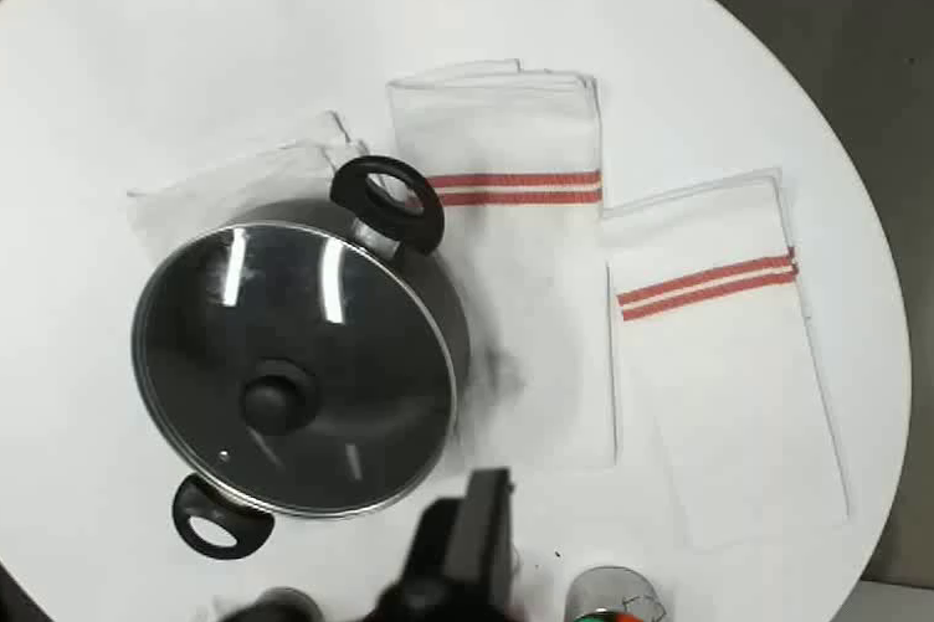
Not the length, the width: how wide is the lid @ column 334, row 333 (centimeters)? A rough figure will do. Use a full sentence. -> Side to side, the width of the lid @ column 334, row 333 is about 24 centimeters.
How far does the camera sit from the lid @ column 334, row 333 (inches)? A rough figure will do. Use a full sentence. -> The distance between the lens and the lid @ column 334, row 333 is 26 inches.
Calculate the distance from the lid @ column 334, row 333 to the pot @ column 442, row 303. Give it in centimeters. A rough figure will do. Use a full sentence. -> The distance of the lid @ column 334, row 333 from the pot @ column 442, row 303 is about 8 centimeters.
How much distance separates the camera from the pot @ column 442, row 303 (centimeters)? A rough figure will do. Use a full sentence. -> The pot @ column 442, row 303 appears at a camera distance of 69 centimeters.
